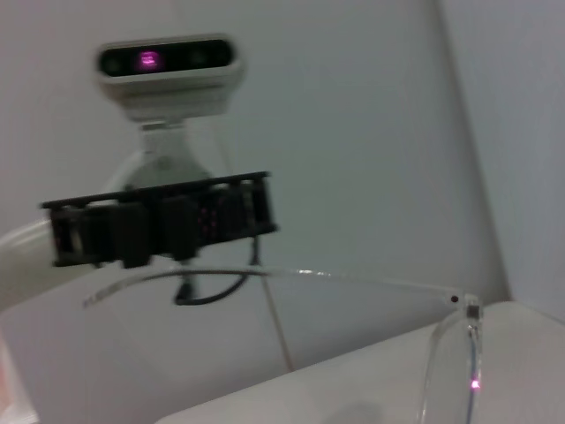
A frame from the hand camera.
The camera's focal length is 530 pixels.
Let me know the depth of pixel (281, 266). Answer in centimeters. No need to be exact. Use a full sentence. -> The z-distance from the camera to pixel (281, 266) is 79 cm.
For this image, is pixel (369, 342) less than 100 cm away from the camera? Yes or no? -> Yes
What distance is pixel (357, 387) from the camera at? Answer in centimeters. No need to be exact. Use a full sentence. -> The camera sees pixel (357, 387) at a depth of 69 cm.
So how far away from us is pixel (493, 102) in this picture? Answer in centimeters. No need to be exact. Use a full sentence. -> Pixel (493, 102) sits 70 cm from the camera.
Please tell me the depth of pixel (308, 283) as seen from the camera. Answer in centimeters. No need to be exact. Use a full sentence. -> The distance from the camera to pixel (308, 283) is 80 cm.
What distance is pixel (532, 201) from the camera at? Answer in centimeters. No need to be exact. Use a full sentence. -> The distance from the camera to pixel (532, 201) is 69 cm.
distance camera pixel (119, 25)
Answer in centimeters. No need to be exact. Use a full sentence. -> The distance from the camera to pixel (119, 25) is 72 cm.
